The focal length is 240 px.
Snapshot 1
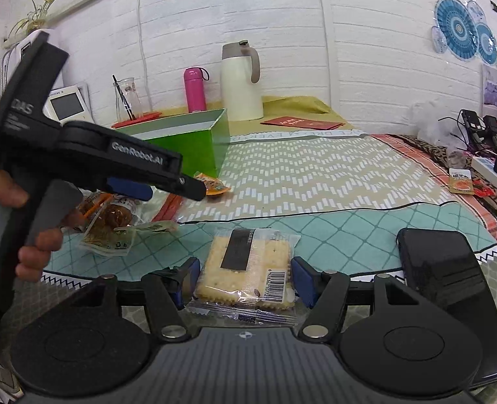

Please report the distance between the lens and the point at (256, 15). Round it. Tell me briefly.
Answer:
64 cm, roughly.
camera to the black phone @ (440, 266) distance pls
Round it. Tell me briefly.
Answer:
13 cm or so.
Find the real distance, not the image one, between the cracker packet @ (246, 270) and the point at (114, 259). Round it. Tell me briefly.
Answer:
About 13 cm apart.
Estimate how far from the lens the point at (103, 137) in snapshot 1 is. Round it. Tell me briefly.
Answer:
Estimated at 11 cm.
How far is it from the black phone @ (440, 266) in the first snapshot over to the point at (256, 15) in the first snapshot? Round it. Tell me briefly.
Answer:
Just about 86 cm.
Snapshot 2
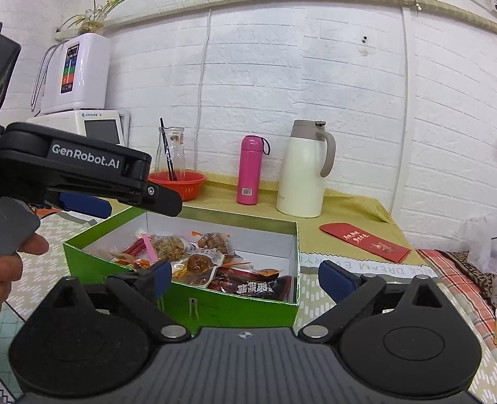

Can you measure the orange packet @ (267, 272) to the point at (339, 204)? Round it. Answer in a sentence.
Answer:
It's about 47 cm.
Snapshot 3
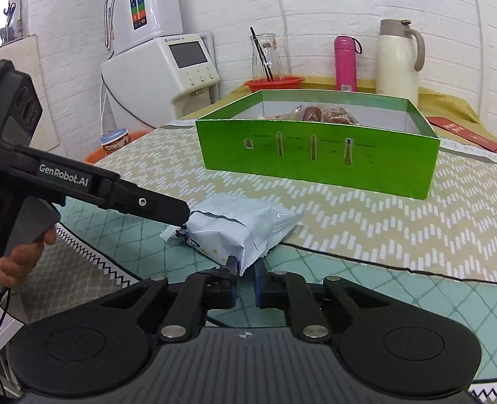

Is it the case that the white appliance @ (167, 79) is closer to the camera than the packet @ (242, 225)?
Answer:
no
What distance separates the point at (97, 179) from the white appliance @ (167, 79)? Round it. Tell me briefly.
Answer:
Somewhere around 71 cm.
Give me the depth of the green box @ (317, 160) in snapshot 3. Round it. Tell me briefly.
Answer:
Depth: 24 cm.
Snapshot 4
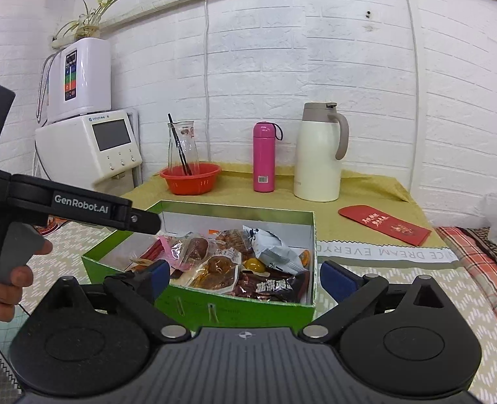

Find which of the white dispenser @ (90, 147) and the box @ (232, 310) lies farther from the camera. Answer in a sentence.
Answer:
I'd go with the white dispenser.
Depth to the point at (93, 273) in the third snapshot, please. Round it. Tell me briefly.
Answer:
Somewhere near 18 cm.
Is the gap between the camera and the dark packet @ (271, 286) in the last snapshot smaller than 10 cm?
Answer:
no
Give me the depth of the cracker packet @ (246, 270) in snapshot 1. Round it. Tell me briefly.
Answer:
Close to 13 cm.
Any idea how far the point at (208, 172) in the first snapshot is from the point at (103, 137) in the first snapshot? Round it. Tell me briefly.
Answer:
approx 21 cm
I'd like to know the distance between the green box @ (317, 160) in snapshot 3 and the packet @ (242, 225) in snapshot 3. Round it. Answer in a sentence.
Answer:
I get 13 cm.
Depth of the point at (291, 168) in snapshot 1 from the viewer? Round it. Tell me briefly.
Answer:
33 cm, roughly.
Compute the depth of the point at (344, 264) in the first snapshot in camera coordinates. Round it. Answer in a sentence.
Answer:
Its depth is about 16 cm.
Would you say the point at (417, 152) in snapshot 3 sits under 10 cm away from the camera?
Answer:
no
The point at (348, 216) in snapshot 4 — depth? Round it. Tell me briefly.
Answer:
51 cm from the camera.
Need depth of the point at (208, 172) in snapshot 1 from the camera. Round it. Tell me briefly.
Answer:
Estimated at 31 cm.
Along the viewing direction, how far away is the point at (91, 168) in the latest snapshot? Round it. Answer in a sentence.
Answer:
That's 64 cm.
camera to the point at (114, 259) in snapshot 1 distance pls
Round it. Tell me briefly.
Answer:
Somewhere near 19 cm.
